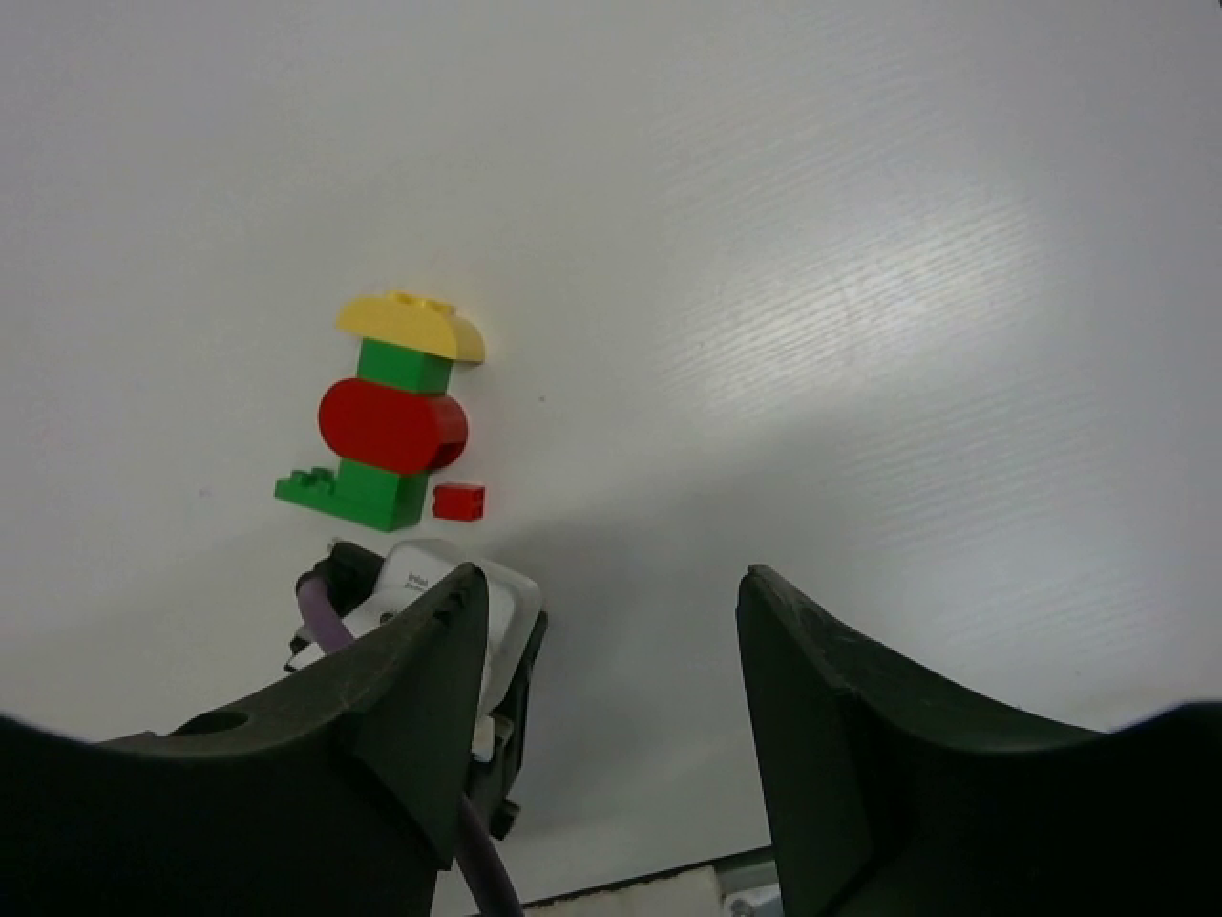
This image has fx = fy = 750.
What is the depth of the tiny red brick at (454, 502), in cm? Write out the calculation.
True size ≈ 2.3 cm
Opposite edges: (434, 502), (484, 502)
Size in the image = 484 - 434 = 50 px
Depth = focal length · true size / size in the image = 750 · 2.3 / 50 = 34.5 cm
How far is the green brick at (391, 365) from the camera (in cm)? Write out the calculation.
True size ≈ 3.9 cm
Opposite edges: (360, 357), (447, 380)
Size in the image = √((447 - 360)² + (380 - 357)²) = 90 px
Depth = focal length · true size / size in the image = 750 · 3.9 / 90 = 32.5 cm
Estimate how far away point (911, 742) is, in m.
0.062
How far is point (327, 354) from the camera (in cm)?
37.3
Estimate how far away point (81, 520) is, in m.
0.417
